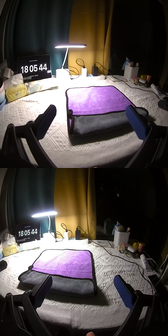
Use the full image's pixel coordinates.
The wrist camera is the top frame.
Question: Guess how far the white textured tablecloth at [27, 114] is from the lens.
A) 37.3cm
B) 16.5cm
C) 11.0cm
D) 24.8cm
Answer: D)

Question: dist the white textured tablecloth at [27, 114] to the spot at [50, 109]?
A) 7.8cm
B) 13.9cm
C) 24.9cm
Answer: C)

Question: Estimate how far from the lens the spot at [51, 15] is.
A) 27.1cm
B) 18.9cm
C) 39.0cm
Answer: C)

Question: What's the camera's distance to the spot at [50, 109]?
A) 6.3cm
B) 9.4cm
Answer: B)

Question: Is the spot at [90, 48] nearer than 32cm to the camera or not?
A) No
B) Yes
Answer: A)

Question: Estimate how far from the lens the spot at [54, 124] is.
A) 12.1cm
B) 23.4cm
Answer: B)

